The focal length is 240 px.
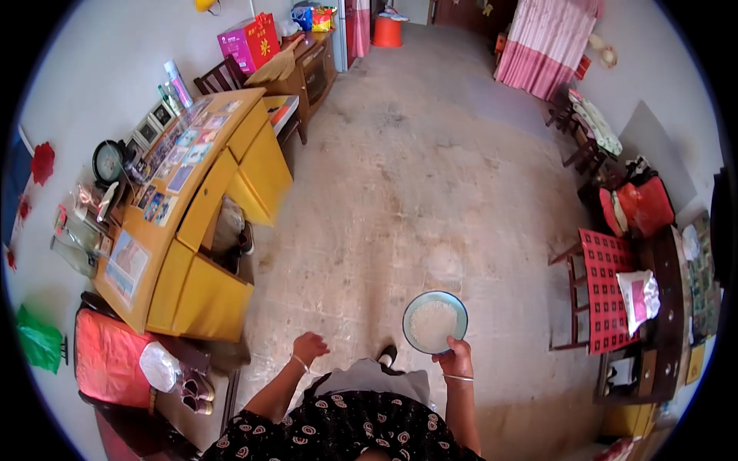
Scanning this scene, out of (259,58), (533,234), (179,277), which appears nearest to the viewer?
(179,277)

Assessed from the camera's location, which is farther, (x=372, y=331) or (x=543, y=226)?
(x=543, y=226)

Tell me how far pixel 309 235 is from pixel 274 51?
1.498 m

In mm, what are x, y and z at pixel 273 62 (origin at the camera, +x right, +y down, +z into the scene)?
(-663, -1158, 1255)

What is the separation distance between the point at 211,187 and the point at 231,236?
58.7cm

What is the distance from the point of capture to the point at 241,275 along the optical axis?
54.84 inches

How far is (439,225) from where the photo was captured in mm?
1606

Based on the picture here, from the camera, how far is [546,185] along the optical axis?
1822 millimetres

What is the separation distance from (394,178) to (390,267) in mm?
702

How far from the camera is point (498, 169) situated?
187.1cm

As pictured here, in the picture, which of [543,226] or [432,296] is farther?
[543,226]

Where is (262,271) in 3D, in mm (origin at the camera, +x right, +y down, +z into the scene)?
(-690, 278, 1422)

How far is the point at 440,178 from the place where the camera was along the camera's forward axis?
1.783 meters

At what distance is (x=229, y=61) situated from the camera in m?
1.138

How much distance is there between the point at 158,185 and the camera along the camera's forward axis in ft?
2.296

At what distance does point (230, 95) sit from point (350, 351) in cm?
156.6

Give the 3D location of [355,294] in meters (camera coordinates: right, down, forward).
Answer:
(-0.074, 0.385, 1.367)

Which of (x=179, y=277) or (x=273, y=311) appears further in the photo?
(x=273, y=311)

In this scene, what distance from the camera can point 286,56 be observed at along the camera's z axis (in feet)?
4.197

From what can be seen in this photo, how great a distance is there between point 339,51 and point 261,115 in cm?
182.1

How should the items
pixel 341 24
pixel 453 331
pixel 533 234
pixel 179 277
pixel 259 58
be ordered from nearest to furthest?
pixel 453 331
pixel 179 277
pixel 259 58
pixel 533 234
pixel 341 24

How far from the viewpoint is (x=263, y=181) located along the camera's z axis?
122.0cm

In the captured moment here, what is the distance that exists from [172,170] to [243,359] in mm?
1106
